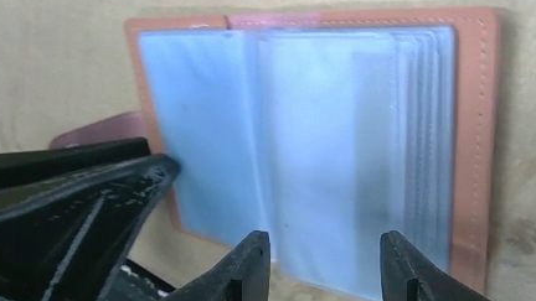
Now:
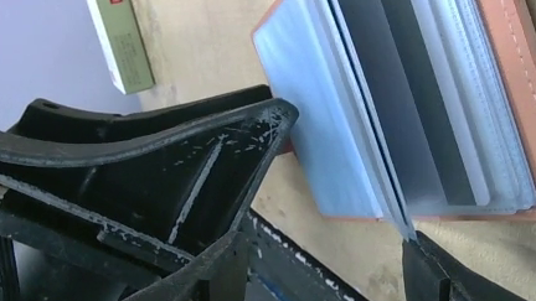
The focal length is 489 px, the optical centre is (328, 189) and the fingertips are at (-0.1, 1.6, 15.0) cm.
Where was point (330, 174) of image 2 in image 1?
[205, 196]
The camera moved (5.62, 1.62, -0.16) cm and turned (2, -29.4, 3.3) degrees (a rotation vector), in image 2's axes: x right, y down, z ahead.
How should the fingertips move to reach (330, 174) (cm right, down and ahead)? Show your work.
Same point in image 1: (205, 196)
Lens distortion: small
With the camera's turn undone = (205, 196) rotated by (-2, 29.4, -3.3) degrees = (463, 213)
Shift in x = 463 - 330 = 133 px
Pixels from centre = 463 - 328 = 135 px
Depth = (focal length * move right - pixels from centre * move ahead) / shift = (489 * 5.62 - 135 * (-0.16)) / 133 = (2748.18 - (-21.6)) / 133 = 2769.78 / 133 = 20.8 cm
Right of the camera = (x - centre x) * depth / focal length = (330 - 328) * 20.8 / 489 = 0.1 cm
Down from the camera = (y - centre y) * depth / focal length = (174 - 189) * 20.8 / 489 = -0.6 cm
From the fingertips = (right, down, depth) - fingertips = (0.1, -0.6, 20.8) - (-0.1, 1.6, 15.0) = (0.2, -2.2, 5.8) cm
If I closed now, would that point be between the fingertips? no
